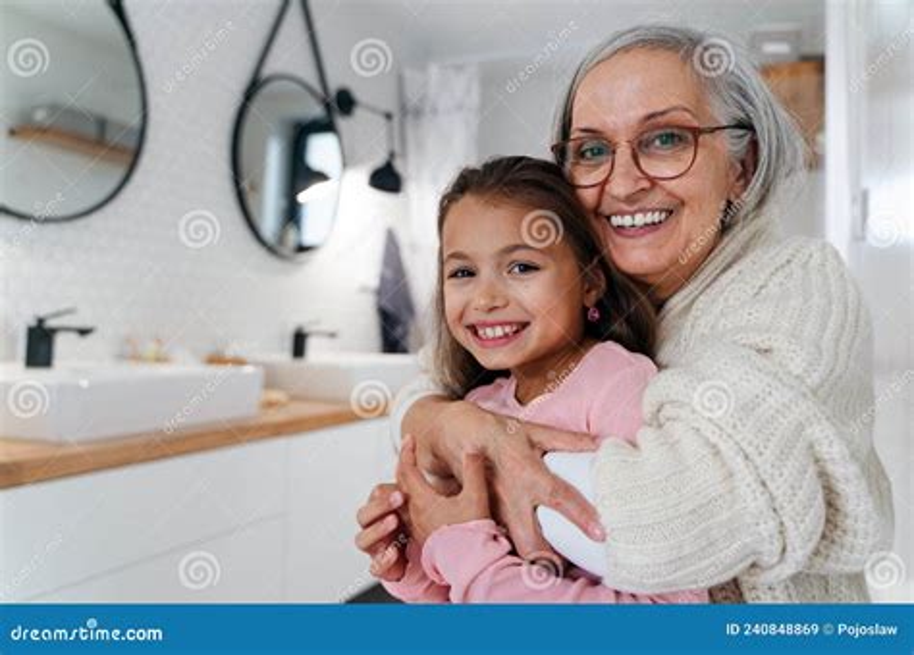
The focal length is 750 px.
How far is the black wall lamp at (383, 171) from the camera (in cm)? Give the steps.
Edge pixels: (346, 87), (396, 194)
True size ≈ 25.2 cm
Size in pixels = √((396 − 346)² + (194 − 87)²) = 118 px
Distance from the camera = focal length × true size ÷ size in pixels = 750 × 25.2 ÷ 118 = 160.2 cm
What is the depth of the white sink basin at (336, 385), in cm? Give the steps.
Edge pixels: (255, 361), (418, 367)
True size ≈ 33.4 cm
Size in pixels = √((418 − 255)² + (367 − 361)²) = 163 px
Distance from the camera = focal length × true size ÷ size in pixels = 750 × 33.4 ÷ 163 = 153.7 cm
